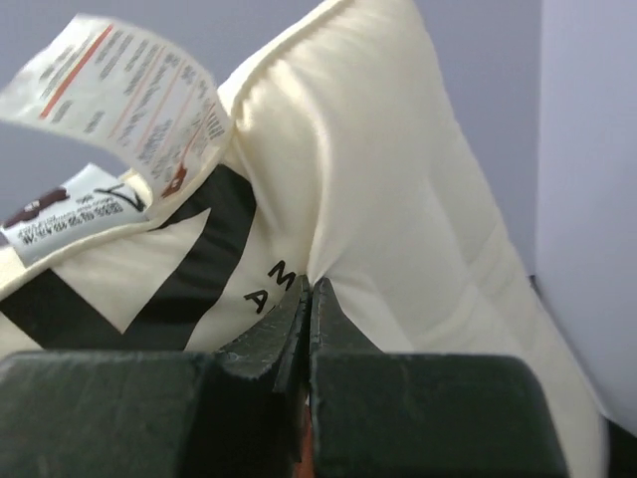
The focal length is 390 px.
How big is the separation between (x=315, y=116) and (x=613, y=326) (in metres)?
0.648

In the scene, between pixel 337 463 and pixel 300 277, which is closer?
pixel 337 463

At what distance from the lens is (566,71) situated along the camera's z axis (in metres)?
0.525

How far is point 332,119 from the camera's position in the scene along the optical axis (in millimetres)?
144

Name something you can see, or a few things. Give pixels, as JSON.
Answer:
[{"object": "pillow", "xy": [398, 198]}]

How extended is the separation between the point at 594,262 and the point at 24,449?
712 mm

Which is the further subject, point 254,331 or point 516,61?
point 516,61

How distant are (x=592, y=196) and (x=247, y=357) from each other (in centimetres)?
61.7

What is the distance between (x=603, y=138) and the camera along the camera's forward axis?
0.483 m

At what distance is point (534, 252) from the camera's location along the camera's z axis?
2.740 ft

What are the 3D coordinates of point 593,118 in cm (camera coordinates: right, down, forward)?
(33.9, -15.1, 49.1)

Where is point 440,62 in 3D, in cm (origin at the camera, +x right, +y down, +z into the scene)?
(17.4, -26.8, 59.6)

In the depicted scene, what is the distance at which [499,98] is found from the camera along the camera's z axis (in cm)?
63.0

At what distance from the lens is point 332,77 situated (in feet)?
0.492

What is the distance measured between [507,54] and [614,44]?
187mm

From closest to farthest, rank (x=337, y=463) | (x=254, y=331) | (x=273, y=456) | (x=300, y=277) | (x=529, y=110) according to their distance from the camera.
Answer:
(x=337, y=463), (x=273, y=456), (x=254, y=331), (x=300, y=277), (x=529, y=110)

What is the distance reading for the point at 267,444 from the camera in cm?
6.0

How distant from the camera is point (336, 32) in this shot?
159mm
